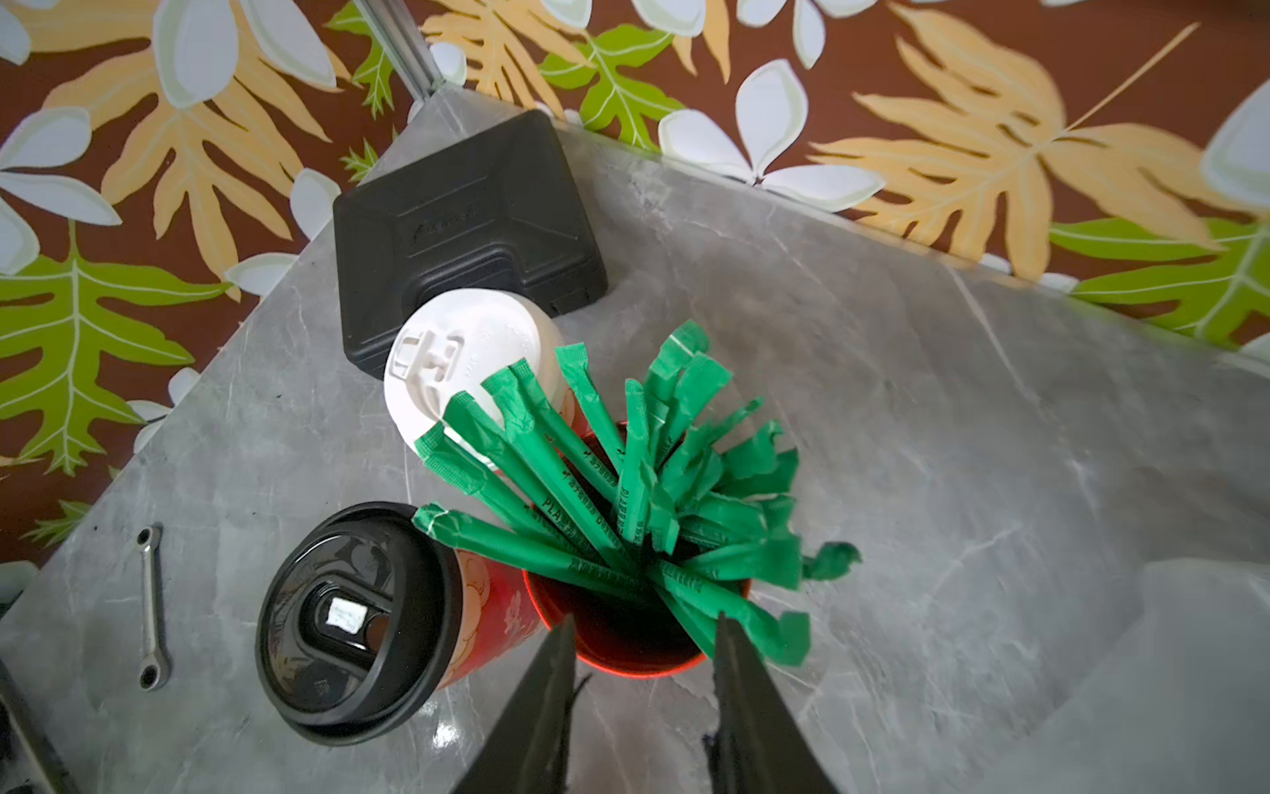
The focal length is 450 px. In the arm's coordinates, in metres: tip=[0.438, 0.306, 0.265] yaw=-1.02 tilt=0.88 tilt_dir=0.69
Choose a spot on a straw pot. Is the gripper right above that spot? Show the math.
Straw pot: pixel (639, 669)
Going straight down, the gripper lands at: (676, 624)
Gap right in the picture: about -0.014 m
Gap up in the picture: about -0.016 m
Picture right, in the arm's axes = (cos(yaw), sin(yaw)) = (cos(-1.02), sin(-1.02)) = (0.523, -0.852)
Picture up, in the arm's axes = (-sin(yaw), cos(yaw)) = (0.852, 0.523)
Move = gap right * picture right + gap up * picture up = -0.014 * (0.523, -0.852) + (-0.016) * (0.852, 0.523) = (-0.021, 0.004) m
Target = tip + move = (0.438, 0.306) + (-0.021, 0.004) = (0.417, 0.310) m
Length of the move = sqrt((-0.021)^2 + 0.004^2) = 0.021 m
Lined up (within 0.02 m)? 0.021 >= 0.02, so no
